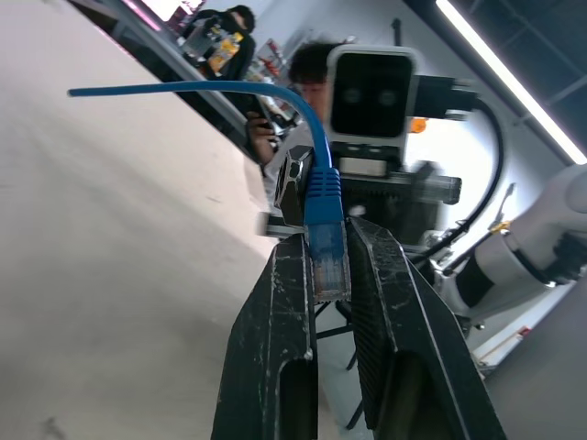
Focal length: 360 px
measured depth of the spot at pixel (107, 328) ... 17 centimeters.
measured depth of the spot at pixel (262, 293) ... 7 centimeters.
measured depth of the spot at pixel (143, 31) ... 111 centimeters.
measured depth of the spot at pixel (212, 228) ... 35 centimeters.
